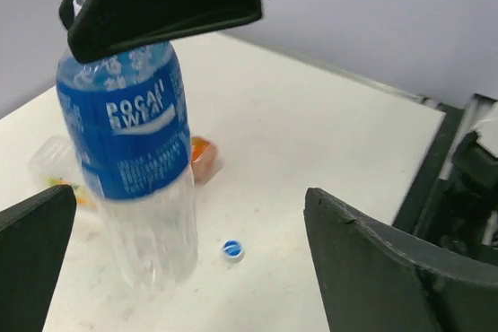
> Is a leftward move in the image the correct choice for getting from the blue-labelled bottle at (120, 91) to the blue bottle cap at (231, 248)?
no
> If this photo were rotated 90 degrees counterclockwise, would the blue label at (126, 122) end up above or below the blue bottle cap at (231, 248)?
below
> Which side should I shove the blue-labelled bottle at (120, 91) from, right or left, so it slides out of the frame across the more distant side edge?
left
> Scanning upward from the bottom edge of the image, which of the blue-labelled bottle at (120, 91) or the blue bottle cap at (231, 248) do you hit last?
the blue-labelled bottle
